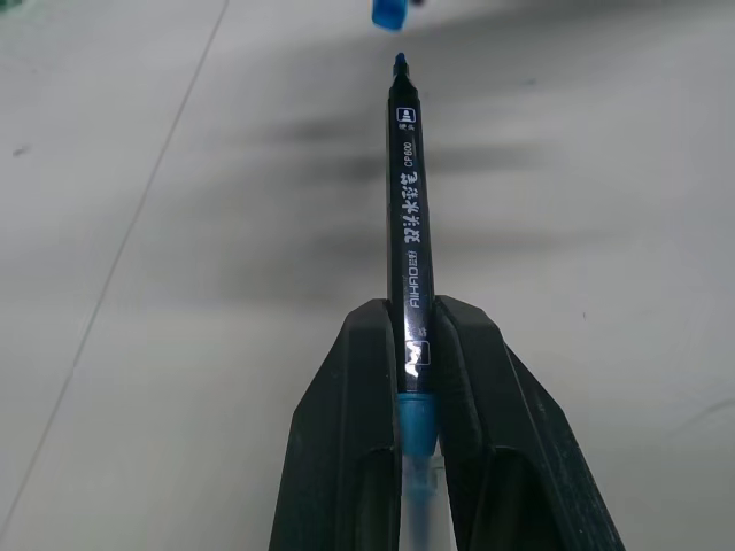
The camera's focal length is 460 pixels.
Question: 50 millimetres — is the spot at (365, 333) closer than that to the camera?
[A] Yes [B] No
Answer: B

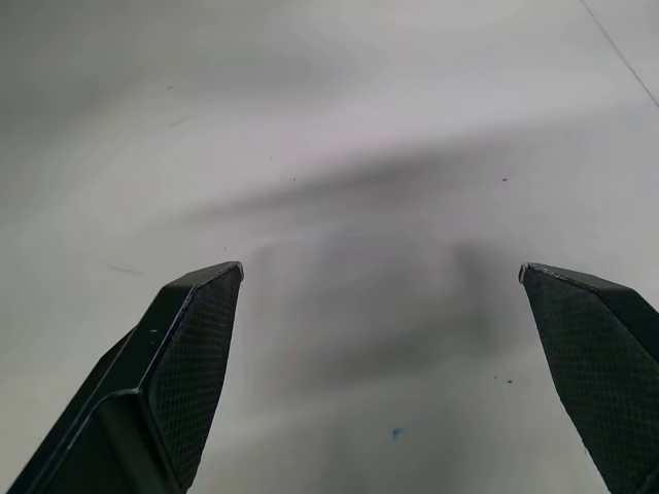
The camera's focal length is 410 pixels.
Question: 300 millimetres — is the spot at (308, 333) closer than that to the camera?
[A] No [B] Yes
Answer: B

